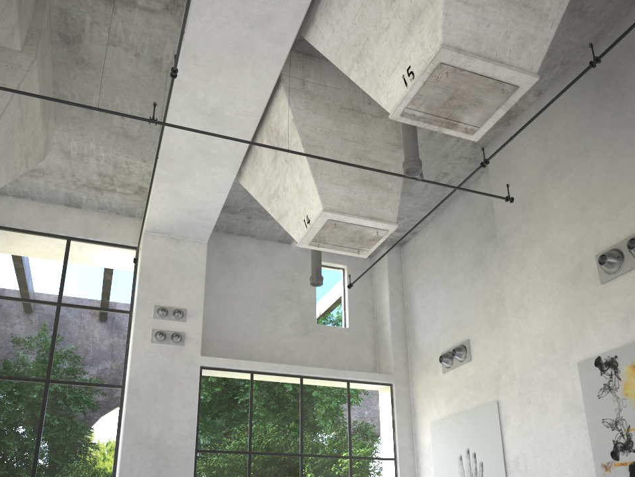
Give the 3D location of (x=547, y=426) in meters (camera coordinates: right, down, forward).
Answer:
(3.53, 2.86, 8.70)

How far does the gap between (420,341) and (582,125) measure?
6073 mm

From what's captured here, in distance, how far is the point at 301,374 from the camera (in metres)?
12.8

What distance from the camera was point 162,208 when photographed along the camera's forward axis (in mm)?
12147

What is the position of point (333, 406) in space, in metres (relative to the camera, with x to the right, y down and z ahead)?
(0.96, 9.75, 33.31)

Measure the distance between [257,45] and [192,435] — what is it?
23.9ft

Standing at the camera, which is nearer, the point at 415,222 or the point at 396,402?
the point at 396,402

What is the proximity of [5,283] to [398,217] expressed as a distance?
53604 millimetres

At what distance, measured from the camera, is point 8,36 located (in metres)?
7.01

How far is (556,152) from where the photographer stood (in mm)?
9860

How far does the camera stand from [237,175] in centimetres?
1151

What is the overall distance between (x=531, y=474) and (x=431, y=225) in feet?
22.0

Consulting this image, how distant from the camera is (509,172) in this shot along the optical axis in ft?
35.9

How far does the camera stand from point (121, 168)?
12.2 m

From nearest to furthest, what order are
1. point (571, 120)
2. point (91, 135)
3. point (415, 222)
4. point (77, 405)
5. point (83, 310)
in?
1. point (571, 120)
2. point (91, 135)
3. point (415, 222)
4. point (77, 405)
5. point (83, 310)

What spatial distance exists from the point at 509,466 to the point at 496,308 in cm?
295

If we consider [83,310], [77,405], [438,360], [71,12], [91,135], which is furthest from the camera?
[83,310]

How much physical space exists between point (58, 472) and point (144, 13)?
20.8m

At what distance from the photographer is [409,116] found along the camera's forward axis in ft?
22.7

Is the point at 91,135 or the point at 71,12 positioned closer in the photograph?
the point at 71,12

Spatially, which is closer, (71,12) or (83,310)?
(71,12)

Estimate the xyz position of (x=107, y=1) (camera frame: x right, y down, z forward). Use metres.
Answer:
(-2.95, -3.28, 8.82)

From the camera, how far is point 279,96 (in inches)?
368
